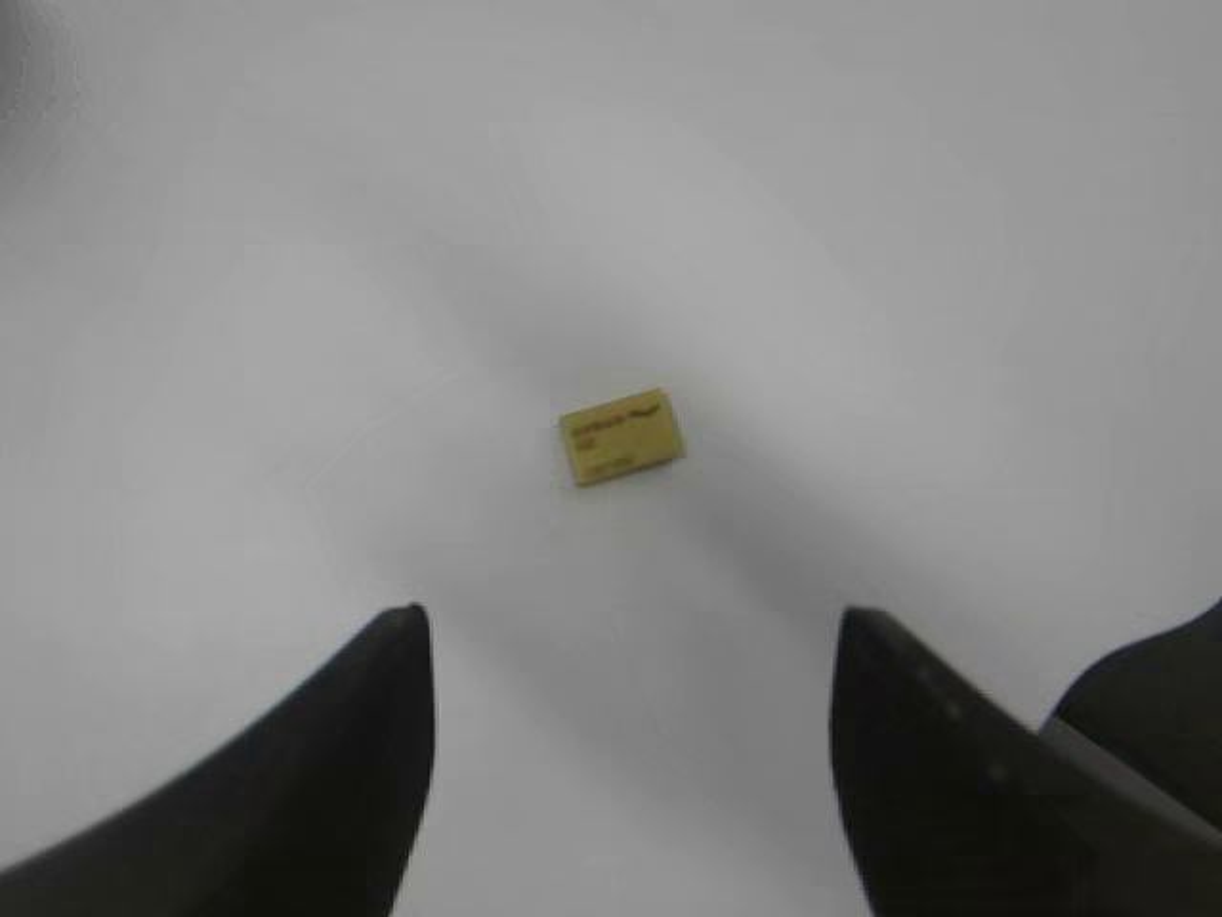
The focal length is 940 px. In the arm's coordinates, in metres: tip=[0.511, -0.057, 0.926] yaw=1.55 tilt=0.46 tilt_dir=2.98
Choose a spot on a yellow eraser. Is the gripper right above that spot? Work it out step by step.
Yellow eraser: at (631, 434)
Going straight down, the gripper lands at: (583, 592)
Offset right in the picture ≈ 0.013 m
Offset up in the picture ≈ 0.045 m
Picture right, in the arm's axes = (cos(yaw), sin(yaw)) = (cos(1.55), sin(1.55)) = (0.021, 1.000)
Picture up, in the arm's axes = (-sin(yaw), cos(yaw)) = (-1.000, 0.021)
Move = offset right × picture right + offset up × picture up = 0.013 × (0.021, 1.000) + 0.045 × (-1.000, 0.021) = (-0.045, 0.014) m
New position = tip + move = (0.511, -0.057) + (-0.045, 0.014) = (0.466, -0.043) m
Distance to move = √((-0.045)² + 0.014²) = 0.047 m
Lined up (within 0.02 m)? 0.047 ≥ 0.02, so no
